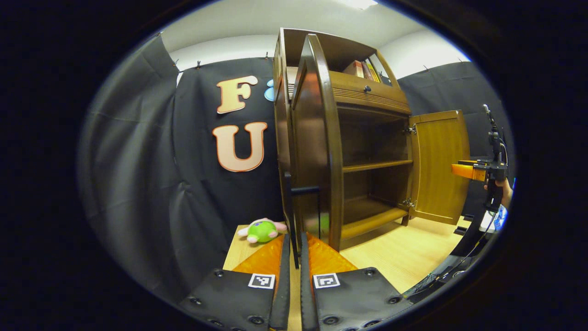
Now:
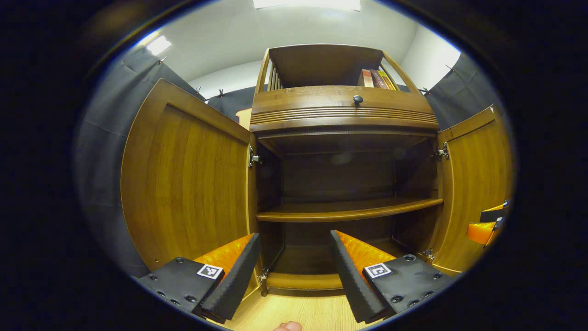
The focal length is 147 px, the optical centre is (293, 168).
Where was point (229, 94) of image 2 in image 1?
[207, 66]
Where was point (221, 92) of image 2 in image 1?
[199, 63]
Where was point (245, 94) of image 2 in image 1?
[224, 66]
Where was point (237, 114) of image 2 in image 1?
[219, 84]
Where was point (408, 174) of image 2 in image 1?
[381, 143]
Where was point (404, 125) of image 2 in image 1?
[390, 110]
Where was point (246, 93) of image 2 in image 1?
[227, 65]
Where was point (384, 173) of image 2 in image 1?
[361, 141]
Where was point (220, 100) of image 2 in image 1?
[197, 72]
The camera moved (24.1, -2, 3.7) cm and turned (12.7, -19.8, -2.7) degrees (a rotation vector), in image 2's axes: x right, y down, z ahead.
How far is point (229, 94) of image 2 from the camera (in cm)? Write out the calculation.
Same point in image 1: (207, 66)
Lens distortion: too large to triangulate
Depth ≈ 108.9 cm
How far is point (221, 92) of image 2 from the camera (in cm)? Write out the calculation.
Same point in image 1: (199, 63)
Lens distortion: too large to triangulate
Depth ≈ 114.7 cm
